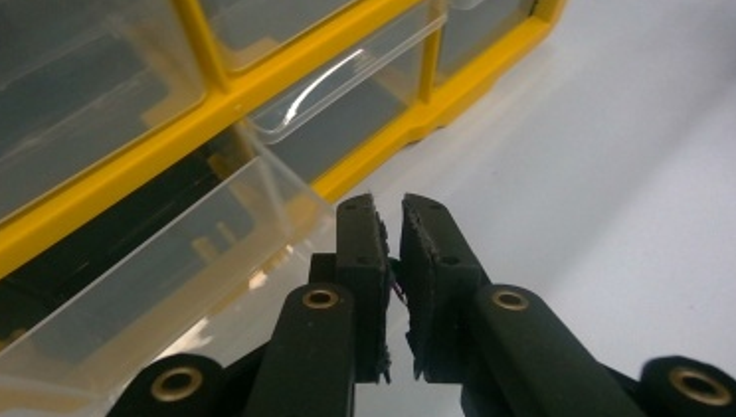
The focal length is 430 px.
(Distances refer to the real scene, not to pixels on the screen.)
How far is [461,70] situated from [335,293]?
0.253 meters

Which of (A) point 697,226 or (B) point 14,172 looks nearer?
(B) point 14,172

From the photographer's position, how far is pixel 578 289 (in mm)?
240

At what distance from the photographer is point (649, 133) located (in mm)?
294

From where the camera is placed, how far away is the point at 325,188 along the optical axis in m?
0.247

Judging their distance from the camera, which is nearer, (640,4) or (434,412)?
(434,412)

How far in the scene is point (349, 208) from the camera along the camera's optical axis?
10.2 cm

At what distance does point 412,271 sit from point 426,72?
192mm

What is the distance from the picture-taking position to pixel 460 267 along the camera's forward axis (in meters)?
0.079

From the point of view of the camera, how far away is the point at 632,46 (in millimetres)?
337

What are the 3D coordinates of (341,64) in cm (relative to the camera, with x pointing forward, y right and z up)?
(18.3, -1.2, 6.2)

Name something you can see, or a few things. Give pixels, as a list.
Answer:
- pulled-out clear drawer [131, 285]

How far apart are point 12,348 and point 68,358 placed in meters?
0.025

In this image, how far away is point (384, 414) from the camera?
0.690 feet

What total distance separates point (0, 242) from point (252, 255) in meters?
0.104

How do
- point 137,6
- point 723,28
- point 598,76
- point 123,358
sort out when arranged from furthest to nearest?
point 723,28, point 598,76, point 123,358, point 137,6

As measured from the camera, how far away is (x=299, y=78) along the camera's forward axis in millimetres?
172

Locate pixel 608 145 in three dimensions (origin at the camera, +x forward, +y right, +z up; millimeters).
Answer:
(290, 159, 42)
